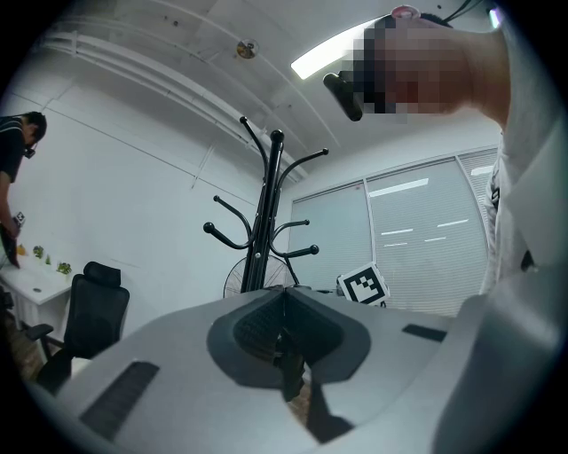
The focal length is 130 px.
> Need to know if the spot at (176, 243) is further from the camera than the spot at (203, 221). Reply YES or NO.
NO
> If you stretched a string from the spot at (203, 221) straight to the spot at (303, 215), how long would it be? Use feet. Roughly is fine. Spell it out.
four feet
> Kindly provide the distance between the spot at (210, 266) and the spot at (317, 277). Use feet. Roughly is fine. Spell it out.
four feet
> Camera-to-spot at (303, 215) range? Use feet. Roughly is fine. Spell it out.
six feet
> how far away is the spot at (210, 266) from the camera in this shot
Use feet. Roughly is fine. Spell it out.
four feet
> Need to know the nearer one: the spot at (160, 244) or the spot at (317, 277).
the spot at (160, 244)
> how far away is the spot at (215, 207) from the camera in this shot
Use feet. Roughly is fine. Spell it out.
five feet
